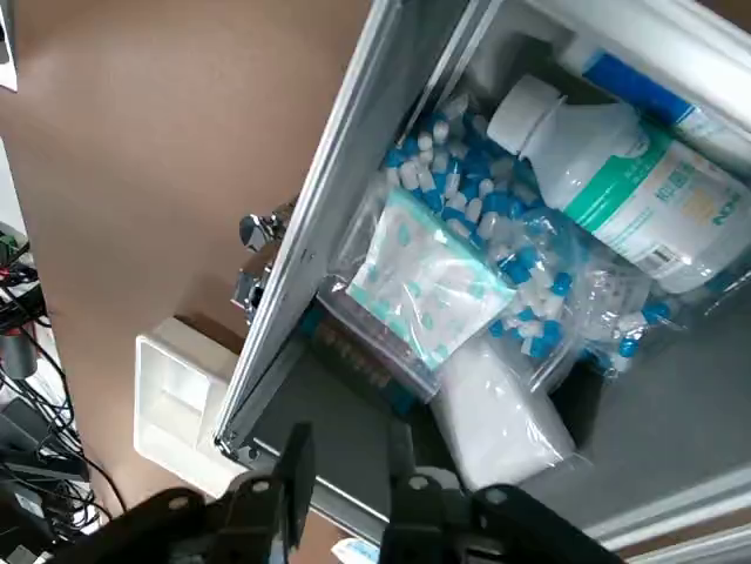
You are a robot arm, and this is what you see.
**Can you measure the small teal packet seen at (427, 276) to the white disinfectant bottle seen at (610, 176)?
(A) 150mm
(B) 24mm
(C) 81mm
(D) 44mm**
C

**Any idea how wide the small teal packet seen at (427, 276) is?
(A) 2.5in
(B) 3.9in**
A

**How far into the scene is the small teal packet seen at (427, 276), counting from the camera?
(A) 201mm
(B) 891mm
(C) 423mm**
A

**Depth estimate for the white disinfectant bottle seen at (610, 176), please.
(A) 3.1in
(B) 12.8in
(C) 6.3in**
C

